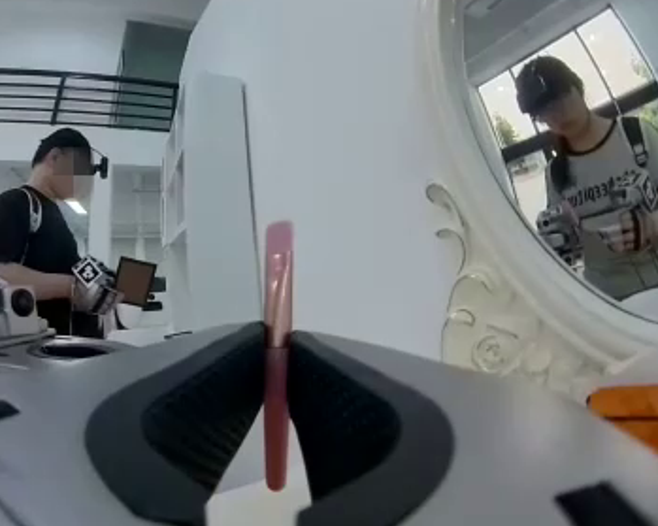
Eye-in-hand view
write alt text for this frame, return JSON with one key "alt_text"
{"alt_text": "Wrist-camera view of black gripper fingers holding a slim pink object upright, with an ornate white mirror on the right and a person in a black cap on the left."}
Which of these is closer to the viewer: pixel x=117, y=21 or pixel x=332, y=197?
pixel x=332, y=197
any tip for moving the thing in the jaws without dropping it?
keep a steady, gentle grip and move slowly
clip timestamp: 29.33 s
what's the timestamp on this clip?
29.33 s
Pick the farther one: pixel x=36, y=65 or the stick at pixel x=278, y=340.
pixel x=36, y=65
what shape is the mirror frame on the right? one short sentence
It looks rounded or oval, with carved scrollwork on its outer edge.
